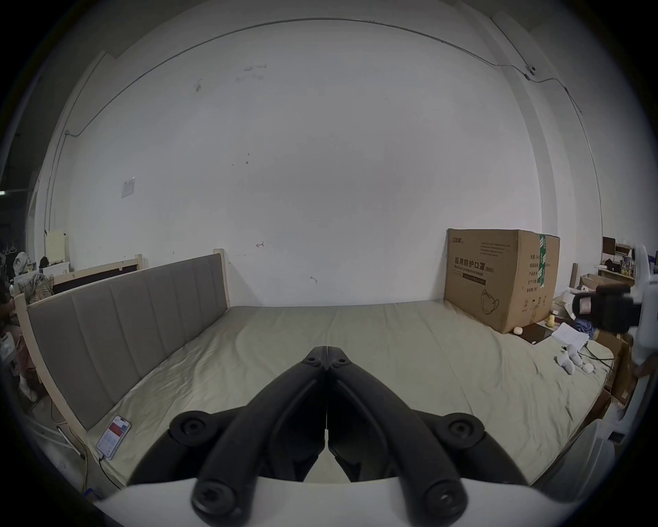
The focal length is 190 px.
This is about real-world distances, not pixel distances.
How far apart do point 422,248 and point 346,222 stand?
0.54 metres

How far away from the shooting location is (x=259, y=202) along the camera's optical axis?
1140 millimetres

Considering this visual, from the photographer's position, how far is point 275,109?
3.409ft

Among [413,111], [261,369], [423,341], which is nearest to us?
[261,369]

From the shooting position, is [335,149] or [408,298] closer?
[335,149]

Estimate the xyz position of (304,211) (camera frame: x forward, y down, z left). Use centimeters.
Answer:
(115.7, -32.3, 15.4)

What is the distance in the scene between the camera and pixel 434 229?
1.19m

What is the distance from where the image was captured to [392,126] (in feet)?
3.53

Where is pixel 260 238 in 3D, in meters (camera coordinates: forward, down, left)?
(1.174, -0.163, 0.431)

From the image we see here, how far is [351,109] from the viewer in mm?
1054

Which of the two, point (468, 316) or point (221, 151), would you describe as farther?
point (221, 151)

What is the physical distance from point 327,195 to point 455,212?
0.92 m

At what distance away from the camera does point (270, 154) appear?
1.09 meters

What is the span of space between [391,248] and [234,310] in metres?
1.08

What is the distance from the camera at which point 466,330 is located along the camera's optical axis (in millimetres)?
756

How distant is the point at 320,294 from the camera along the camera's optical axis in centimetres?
123.5

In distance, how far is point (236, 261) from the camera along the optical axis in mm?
1190

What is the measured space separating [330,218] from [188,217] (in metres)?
1.02

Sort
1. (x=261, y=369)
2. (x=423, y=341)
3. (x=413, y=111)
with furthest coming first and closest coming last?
1. (x=413, y=111)
2. (x=423, y=341)
3. (x=261, y=369)

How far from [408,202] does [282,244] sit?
853 mm

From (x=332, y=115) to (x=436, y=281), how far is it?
53.17 inches

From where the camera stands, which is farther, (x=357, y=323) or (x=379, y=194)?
(x=379, y=194)

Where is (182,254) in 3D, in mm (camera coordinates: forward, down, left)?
(1168, -73, 1074)
